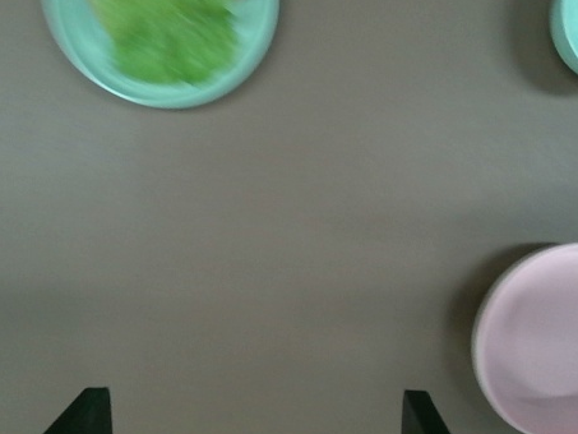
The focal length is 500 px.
### Which is closer to where the photo was taken from, the green plate near (x=160, y=9) or the pink plate near (x=570, y=344)? Reply in plain English.
Depth-wise, of the green plate near (x=160, y=9) and the pink plate near (x=570, y=344), the nearer is the green plate.

### Estimate the true distance between the green plate near (x=160, y=9) and the point at (x=83, y=211). (Unit: centimetres) No need to be exact. Reply in plain English.
In the real scene, the green plate near (x=160, y=9) and the point at (x=83, y=211) are separated by 20 centimeters, point to point.

### What's the 3D distance the pink plate near (x=570, y=344) to the point at (x=56, y=68)? (Unit: centimetres) No need to be exact. Reply in plain English.
The actual distance between the pink plate near (x=570, y=344) and the point at (x=56, y=68) is close to 57 centimeters.

### Estimate the true distance between the point at (x=241, y=424) and the point at (x=262, y=0). (Unit: centimetres) No need to be exact. Reply in plain English.
From the point at (x=241, y=424) to the point at (x=262, y=0) it is 41 centimeters.

